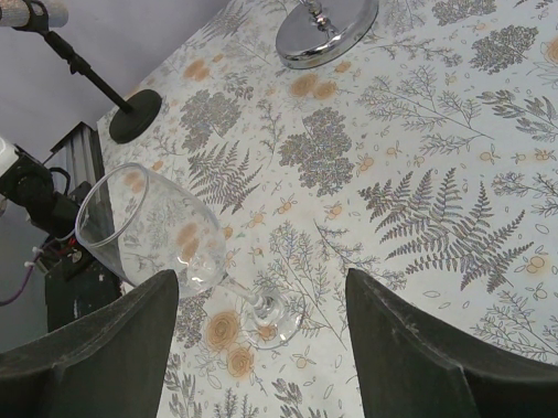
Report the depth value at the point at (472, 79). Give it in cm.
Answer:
43.0 centimeters
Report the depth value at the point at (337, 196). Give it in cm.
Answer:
43.7 centimeters
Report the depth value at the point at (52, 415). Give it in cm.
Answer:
6.1 centimeters
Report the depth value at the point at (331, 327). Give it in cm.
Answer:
36.6 centimeters
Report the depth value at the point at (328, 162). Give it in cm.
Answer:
47.0 centimeters
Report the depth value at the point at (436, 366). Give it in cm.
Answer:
7.1 centimeters
